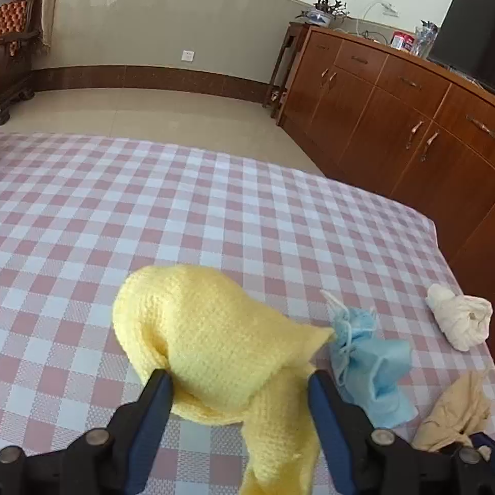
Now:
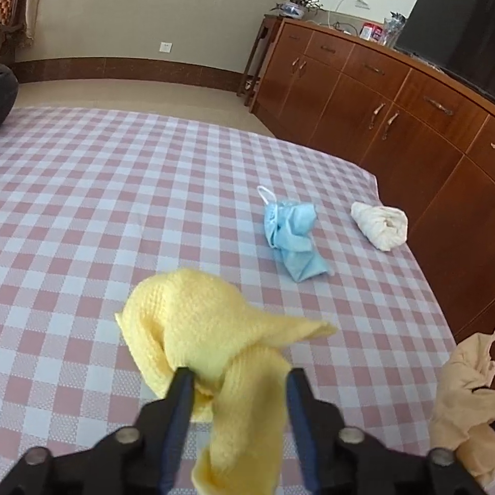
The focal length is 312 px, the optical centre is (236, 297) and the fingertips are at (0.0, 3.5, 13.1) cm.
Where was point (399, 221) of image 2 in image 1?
[483, 313]
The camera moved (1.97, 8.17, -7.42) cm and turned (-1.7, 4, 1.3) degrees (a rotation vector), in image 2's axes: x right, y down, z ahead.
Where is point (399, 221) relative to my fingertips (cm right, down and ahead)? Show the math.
In image 1: (483, 313)
Lens distortion: too large to triangulate
Estimated depth ≈ 28.7 cm
Right of the camera ≈ 17.0 cm
Down from the camera ≈ -7.9 cm
From the fingertips = (right, down, depth) - fingertips = (17.0, -7.9, 28.7) - (0.0, 3.5, 13.1) = (17.0, -11.4, 15.6) cm
Between the fingers? no
